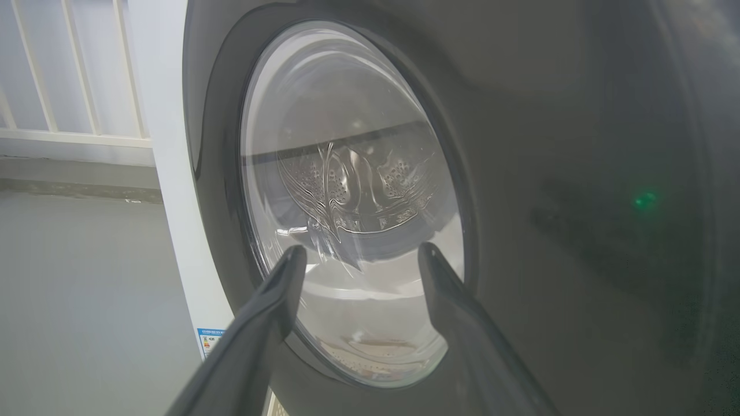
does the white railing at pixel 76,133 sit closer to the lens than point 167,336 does No
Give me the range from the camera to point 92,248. Roughly 851 mm
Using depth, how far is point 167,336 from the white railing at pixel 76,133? Roughly 1065 mm
